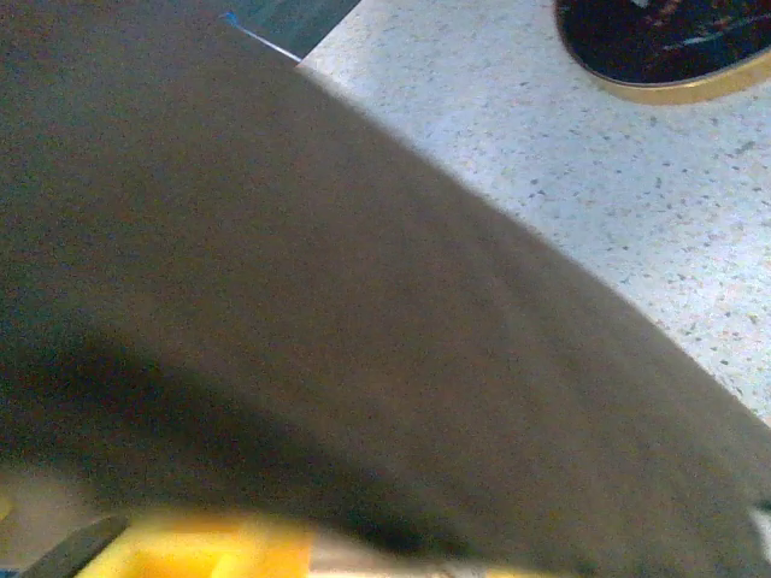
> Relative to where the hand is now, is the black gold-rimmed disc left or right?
Right
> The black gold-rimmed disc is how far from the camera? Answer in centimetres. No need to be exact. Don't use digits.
Twenty-three centimetres
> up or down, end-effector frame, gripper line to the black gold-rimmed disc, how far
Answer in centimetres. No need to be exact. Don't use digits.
Up: eight centimetres
